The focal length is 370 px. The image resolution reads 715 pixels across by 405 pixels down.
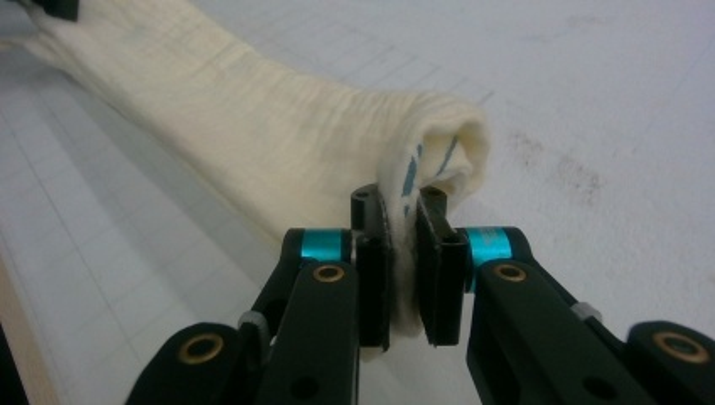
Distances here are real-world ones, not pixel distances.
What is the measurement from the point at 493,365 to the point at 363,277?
30mm

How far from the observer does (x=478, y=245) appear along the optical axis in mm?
81

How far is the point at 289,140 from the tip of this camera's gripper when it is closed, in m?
0.072

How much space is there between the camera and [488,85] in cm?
21.4

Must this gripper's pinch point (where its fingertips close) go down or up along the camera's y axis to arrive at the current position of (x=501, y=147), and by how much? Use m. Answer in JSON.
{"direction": "up", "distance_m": 0.036}

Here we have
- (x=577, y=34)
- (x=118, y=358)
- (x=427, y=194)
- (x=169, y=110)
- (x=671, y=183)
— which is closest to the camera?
(x=427, y=194)

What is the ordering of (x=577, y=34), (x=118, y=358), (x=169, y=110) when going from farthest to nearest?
(x=577, y=34) > (x=169, y=110) > (x=118, y=358)

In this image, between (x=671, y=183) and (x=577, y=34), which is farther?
(x=577, y=34)

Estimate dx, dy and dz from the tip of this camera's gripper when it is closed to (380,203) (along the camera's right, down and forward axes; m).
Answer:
(-0.003, -0.008, -0.015)

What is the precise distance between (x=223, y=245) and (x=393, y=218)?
0.093 meters

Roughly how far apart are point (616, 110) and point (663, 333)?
17.9cm

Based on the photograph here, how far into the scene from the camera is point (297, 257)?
3.20 inches

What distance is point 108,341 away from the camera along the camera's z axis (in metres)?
0.136

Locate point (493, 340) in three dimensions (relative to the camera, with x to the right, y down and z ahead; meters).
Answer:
(0.025, 0.025, 0.067)

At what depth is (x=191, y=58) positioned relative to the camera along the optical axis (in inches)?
8.15

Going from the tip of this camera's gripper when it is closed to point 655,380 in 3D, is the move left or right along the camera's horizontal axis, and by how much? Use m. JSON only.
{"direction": "right", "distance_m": 0.032}

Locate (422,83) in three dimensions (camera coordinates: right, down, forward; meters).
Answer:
(0.040, -0.072, 0.220)

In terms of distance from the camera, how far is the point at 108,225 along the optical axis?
171 millimetres

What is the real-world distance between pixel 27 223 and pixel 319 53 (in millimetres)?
190

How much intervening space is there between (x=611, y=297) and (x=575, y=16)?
0.215 meters

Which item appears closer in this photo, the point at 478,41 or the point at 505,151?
the point at 505,151

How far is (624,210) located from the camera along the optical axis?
15.4 centimetres

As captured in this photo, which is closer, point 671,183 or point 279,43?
point 671,183

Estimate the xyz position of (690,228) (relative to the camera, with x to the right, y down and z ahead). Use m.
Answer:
(0.135, 0.010, 0.147)

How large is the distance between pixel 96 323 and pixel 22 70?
0.243m

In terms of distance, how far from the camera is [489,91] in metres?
0.210

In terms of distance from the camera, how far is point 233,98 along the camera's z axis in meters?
0.186
